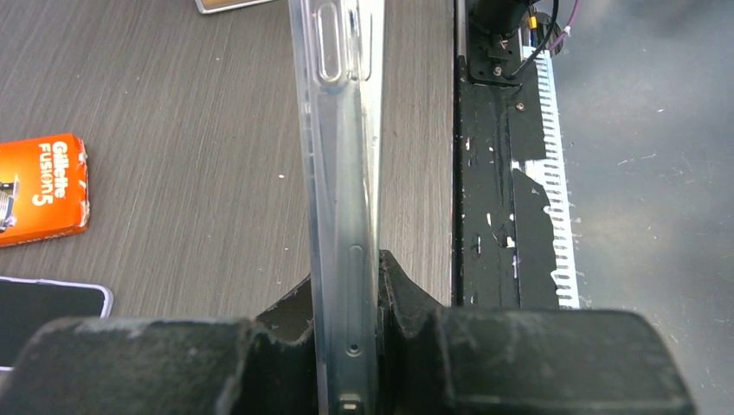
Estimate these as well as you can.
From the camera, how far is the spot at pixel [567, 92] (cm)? Around 48.6 centimetres
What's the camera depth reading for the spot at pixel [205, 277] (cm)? Around 36.4 centimetres
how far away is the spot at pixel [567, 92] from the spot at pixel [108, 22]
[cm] Around 58.2 centimetres
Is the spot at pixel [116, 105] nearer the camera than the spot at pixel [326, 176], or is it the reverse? The spot at pixel [326, 176]
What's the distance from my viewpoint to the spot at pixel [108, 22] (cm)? Around 44.9 centimetres
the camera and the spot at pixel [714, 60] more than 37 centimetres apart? Yes
